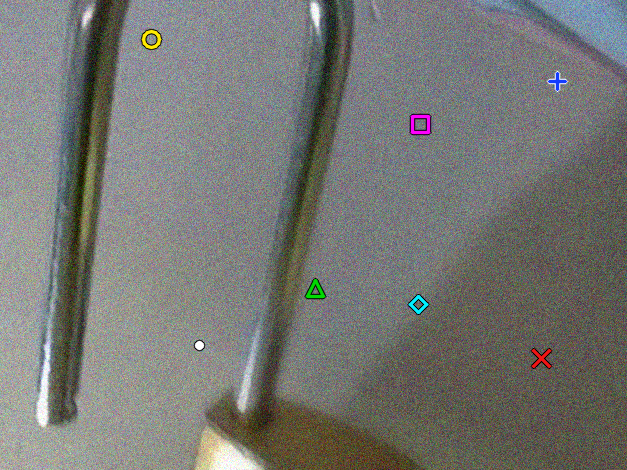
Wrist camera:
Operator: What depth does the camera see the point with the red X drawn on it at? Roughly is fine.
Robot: 10 centimetres from the camera.
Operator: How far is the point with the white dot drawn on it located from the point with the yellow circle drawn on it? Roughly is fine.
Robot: About 4 centimetres.
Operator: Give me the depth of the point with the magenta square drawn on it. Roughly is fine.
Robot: The point with the magenta square drawn on it sits about 11 centimetres away.
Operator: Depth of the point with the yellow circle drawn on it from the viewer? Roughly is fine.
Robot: The camera is 12 centimetres from the point with the yellow circle drawn on it.
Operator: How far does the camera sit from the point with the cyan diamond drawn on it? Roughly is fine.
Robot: Its depth is about 11 centimetres.
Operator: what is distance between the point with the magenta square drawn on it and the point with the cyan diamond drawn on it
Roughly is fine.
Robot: ~2 centimetres
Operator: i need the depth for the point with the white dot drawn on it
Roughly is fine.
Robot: Somewhere near 12 centimetres.
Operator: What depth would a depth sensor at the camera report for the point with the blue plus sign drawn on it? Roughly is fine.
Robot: Maybe 10 centimetres.
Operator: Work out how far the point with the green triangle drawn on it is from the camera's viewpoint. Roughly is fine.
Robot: That's 11 centimetres.
